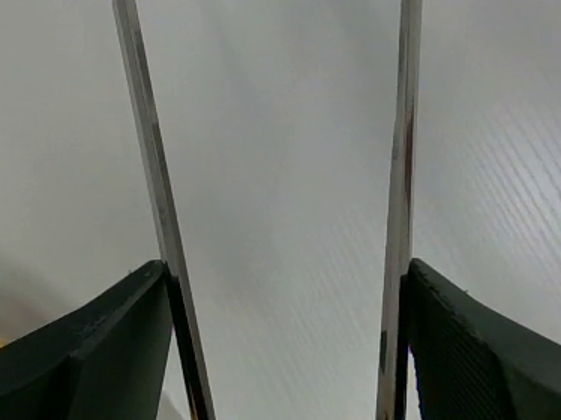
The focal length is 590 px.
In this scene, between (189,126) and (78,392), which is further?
(189,126)

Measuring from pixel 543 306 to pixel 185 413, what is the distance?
0.18 m

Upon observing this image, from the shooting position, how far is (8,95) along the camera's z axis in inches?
11.56

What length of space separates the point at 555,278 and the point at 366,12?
15.2 cm

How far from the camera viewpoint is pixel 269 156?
11.08 inches

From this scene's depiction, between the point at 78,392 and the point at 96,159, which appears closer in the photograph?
the point at 78,392

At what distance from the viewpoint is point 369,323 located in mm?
279

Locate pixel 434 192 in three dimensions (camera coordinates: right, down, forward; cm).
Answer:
(7.2, -0.8, 27.4)

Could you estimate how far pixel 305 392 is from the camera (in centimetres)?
28.3

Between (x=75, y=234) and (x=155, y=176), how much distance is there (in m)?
0.05

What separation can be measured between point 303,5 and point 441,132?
0.09m

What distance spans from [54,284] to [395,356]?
0.564 ft

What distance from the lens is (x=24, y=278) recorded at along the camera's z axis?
0.970 ft

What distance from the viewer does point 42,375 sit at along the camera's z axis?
7.9cm

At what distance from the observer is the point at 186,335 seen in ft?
0.94

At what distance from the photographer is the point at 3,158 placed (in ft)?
0.97

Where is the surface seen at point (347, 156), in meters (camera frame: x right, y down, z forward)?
(0.032, -0.025, 0.278)

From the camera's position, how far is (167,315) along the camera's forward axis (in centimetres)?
14.4

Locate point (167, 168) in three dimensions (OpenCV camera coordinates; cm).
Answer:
(-5.5, -2.0, 28.7)

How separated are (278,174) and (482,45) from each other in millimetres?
112
